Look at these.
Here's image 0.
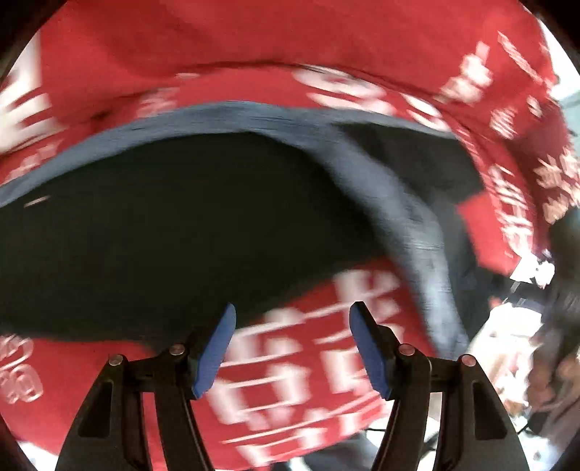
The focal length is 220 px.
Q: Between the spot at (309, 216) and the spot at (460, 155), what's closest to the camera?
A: The spot at (309, 216) is closer to the camera.
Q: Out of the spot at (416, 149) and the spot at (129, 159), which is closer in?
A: The nearer one is the spot at (129, 159).
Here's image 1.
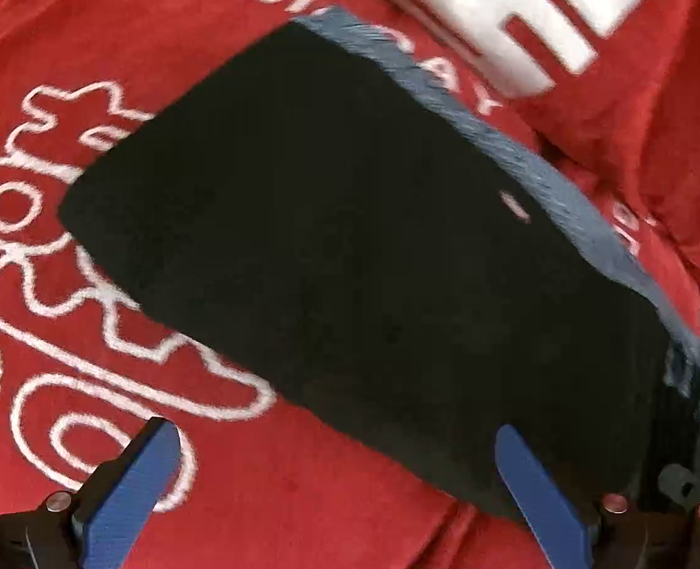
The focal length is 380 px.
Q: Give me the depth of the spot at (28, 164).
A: 12.1 centimetres or so.
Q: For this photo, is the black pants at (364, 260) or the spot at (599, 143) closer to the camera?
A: The black pants at (364, 260) is nearer.
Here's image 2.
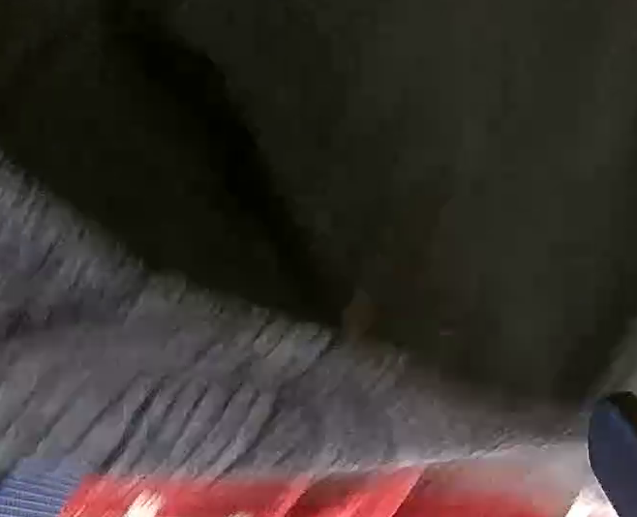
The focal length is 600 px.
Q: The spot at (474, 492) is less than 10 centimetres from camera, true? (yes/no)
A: No
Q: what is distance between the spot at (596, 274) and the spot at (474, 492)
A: Estimated: 8.8 centimetres.
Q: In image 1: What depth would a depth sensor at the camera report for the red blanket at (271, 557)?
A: Around 12.9 centimetres.
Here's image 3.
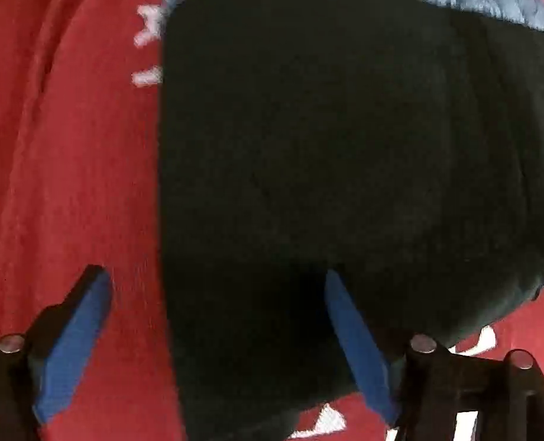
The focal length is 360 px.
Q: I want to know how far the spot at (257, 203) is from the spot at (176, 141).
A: Estimated: 4.0 centimetres.
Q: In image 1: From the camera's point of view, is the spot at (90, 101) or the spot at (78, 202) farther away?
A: The farther one is the spot at (90, 101).
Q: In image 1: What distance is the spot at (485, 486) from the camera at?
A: I'd estimate 14.9 centimetres.
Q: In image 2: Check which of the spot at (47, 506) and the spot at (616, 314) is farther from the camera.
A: The spot at (616, 314) is further.
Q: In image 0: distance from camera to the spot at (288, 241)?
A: Roughly 17.7 centimetres from the viewpoint.
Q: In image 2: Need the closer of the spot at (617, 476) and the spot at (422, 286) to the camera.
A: It looks like the spot at (617, 476) is nearer.
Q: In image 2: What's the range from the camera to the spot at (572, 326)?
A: 18.4 centimetres.
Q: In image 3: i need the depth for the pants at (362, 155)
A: It's roughly 13.7 centimetres from the lens.
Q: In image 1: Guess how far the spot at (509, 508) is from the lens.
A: It's roughly 15.4 centimetres from the lens.
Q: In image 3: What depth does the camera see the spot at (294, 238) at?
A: It's 13.0 centimetres away.
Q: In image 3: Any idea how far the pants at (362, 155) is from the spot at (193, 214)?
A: ~6.8 centimetres
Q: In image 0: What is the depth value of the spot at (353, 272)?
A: Somewhere near 19.1 centimetres.
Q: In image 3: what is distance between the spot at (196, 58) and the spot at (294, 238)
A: The distance is about 8.3 centimetres.
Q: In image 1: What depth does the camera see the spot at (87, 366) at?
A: The spot at (87, 366) sits about 11.7 centimetres away.
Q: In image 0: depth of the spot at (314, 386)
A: It's roughly 16.6 centimetres from the lens.
